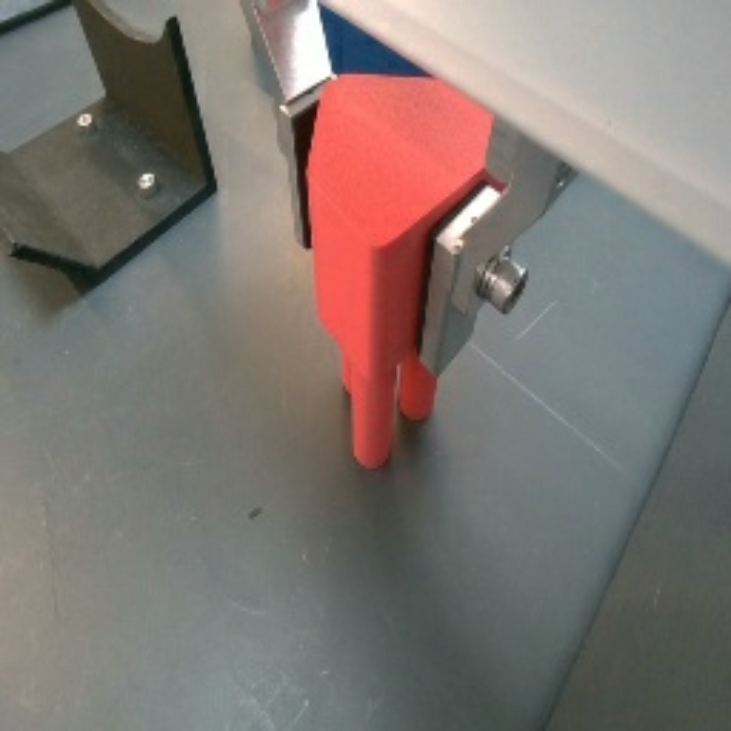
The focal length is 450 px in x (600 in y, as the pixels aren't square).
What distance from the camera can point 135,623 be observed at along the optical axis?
15.8 centimetres

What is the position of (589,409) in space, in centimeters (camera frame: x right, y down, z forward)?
(10.2, 1.5, 19.4)

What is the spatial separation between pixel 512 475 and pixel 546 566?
2.9 centimetres

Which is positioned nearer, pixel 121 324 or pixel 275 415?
pixel 275 415

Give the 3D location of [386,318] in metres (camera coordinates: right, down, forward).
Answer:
(0.009, -0.010, 0.130)

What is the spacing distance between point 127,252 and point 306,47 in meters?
0.152

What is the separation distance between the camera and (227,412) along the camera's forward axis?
0.647ft

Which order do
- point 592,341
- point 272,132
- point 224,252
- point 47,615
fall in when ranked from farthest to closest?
point 272,132, point 224,252, point 592,341, point 47,615

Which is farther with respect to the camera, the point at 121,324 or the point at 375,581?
the point at 121,324

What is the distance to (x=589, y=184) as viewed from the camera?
10.43 inches

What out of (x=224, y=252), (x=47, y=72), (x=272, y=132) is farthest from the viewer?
(x=47, y=72)

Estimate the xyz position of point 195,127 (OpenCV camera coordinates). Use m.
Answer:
(-0.088, -0.097, 0.241)

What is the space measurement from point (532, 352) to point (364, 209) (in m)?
0.125

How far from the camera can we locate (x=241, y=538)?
17.2 centimetres

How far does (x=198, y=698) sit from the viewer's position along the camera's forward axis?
14.7 centimetres

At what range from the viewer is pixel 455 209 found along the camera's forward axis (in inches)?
4.85

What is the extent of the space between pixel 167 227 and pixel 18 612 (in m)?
0.157

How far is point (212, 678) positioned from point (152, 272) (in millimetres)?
159

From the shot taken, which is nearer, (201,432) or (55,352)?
(201,432)

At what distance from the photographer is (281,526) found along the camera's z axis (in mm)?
173

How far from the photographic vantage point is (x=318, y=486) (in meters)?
0.181

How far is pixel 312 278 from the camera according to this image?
0.766 ft

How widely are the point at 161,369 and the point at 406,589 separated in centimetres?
13.4
